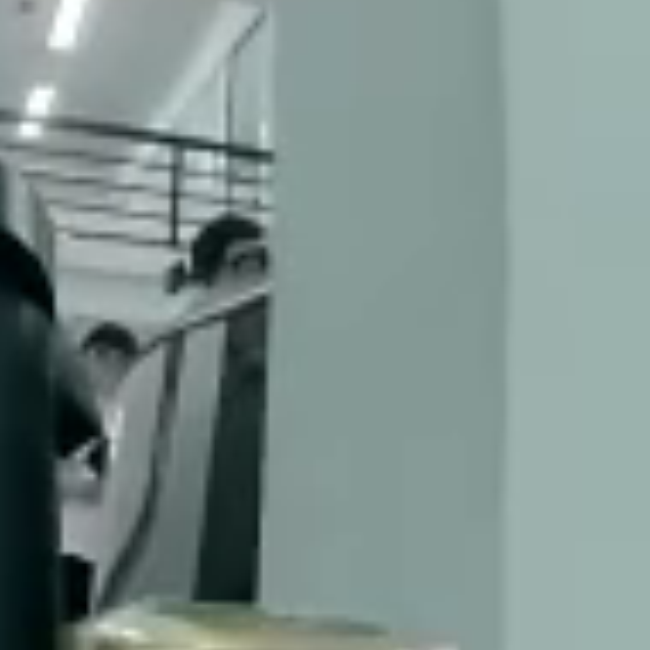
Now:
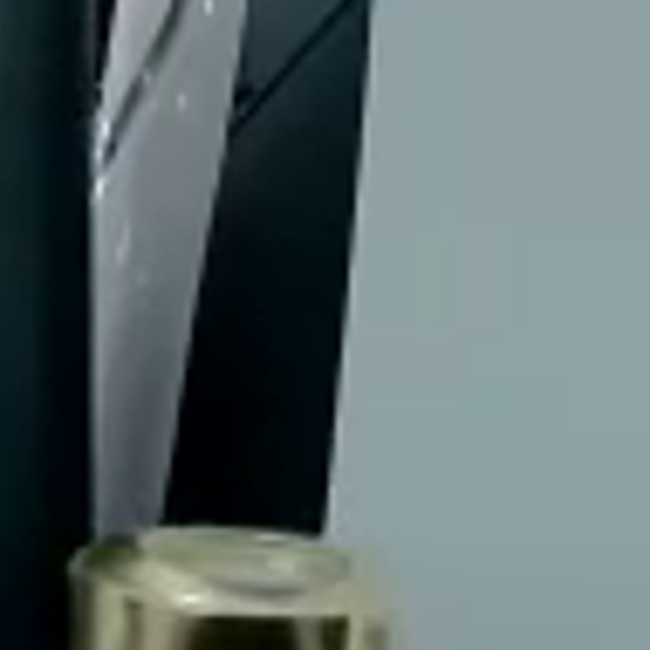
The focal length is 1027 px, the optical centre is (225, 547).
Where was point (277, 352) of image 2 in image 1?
out of view
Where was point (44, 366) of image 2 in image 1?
out of view
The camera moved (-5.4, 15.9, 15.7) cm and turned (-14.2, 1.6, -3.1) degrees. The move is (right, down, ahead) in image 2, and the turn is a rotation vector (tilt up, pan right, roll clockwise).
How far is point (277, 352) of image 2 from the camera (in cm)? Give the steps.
Match in image 1: out of view, so can't triangulate
Estimated depth ≈ 65.3 cm
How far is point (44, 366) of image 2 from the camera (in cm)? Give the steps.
Match in image 1: out of view, so can't triangulate
Estimated depth ≈ 48.3 cm
